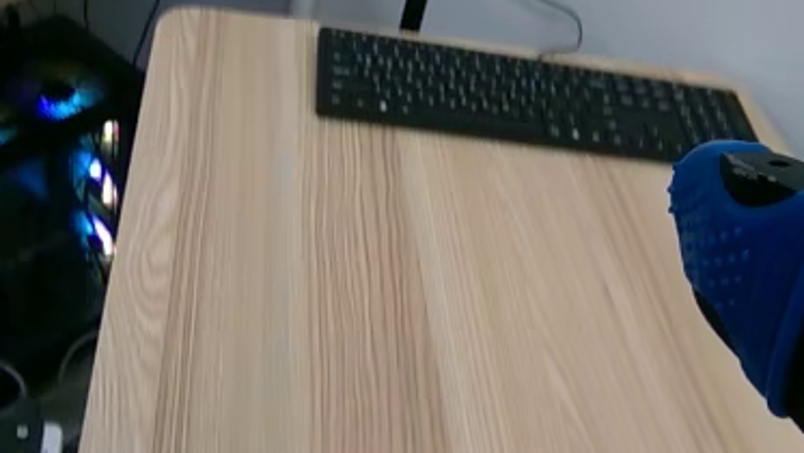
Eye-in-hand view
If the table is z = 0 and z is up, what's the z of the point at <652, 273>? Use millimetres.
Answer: 0 mm.
